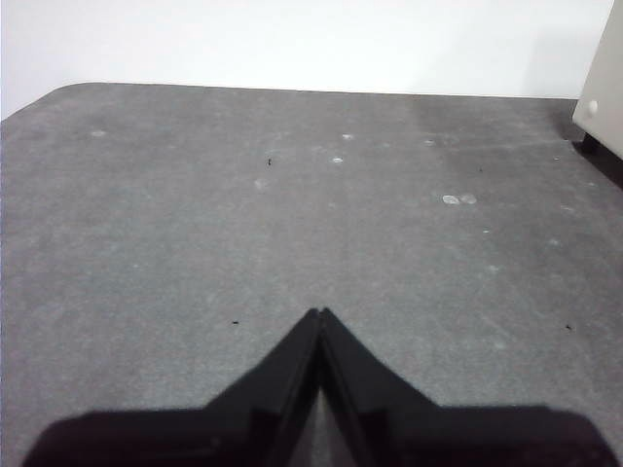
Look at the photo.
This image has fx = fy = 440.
Input: Depth to the surface at [349, 163], please. No need to be exact.
Output: 19 inches.
Input: Give me the range from the camera to the surface at [181, 17]. No need to be exact.
Output: 26 inches.
Input: How far is the surface at [282, 239] from where the picture was taken? No need to be exact.
Output: 14 inches.
Input: Depth estimate for the surface at [229, 26], please. No need to be exact.
Output: 26 inches.
Input: Where along the depth axis is the surface at [431, 225], counting from the camera? No need to be exact.
Output: 16 inches.
Input: Check whether the distance from the camera to the surface at [568, 89] is below 16 inches.
Output: No.
Input: Estimate the camera's range to the surface at [118, 98]. No need to be exact.
Output: 25 inches.
Input: how far away is the surface at [229, 26] from the surface at [118, 98]
No need to be exact.
Output: 8 inches.
